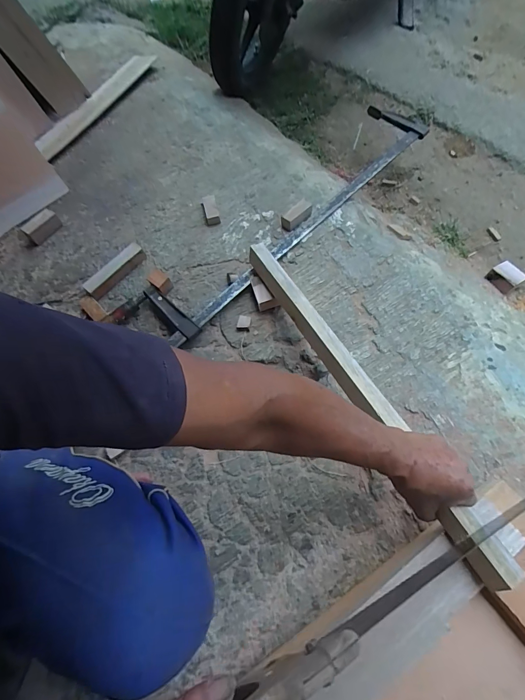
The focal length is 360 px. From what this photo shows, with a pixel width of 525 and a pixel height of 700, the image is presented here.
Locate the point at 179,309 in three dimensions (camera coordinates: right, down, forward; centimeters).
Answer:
(-17.3, -8.6, 75.0)

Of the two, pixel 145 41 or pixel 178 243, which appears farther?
pixel 145 41

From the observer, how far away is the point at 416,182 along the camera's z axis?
3.271 ft

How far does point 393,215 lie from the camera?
926 mm

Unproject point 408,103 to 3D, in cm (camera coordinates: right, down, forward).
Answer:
(45.4, -76.6, 111.0)

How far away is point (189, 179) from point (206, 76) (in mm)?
621

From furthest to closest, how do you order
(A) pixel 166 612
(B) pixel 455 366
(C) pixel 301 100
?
(C) pixel 301 100, (B) pixel 455 366, (A) pixel 166 612

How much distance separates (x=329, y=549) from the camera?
0.550 metres

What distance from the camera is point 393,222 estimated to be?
891 mm

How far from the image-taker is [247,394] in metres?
0.297

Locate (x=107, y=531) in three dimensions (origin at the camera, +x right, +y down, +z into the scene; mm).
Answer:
(-128, 150, 294)

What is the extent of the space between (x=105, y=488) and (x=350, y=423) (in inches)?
9.78

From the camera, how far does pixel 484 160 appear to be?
0.984m

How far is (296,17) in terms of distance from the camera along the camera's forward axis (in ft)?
3.701

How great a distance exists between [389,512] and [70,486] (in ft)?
1.526

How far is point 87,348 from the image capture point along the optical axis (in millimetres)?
208

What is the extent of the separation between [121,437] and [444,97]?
54.01 inches

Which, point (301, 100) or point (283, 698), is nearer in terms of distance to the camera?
point (283, 698)

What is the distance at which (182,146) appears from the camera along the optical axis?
3.157ft

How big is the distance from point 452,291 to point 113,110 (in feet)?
3.300

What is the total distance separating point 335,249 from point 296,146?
435 mm

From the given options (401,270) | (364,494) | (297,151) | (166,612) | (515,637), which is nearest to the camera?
(166,612)

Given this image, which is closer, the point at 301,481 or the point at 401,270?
the point at 301,481
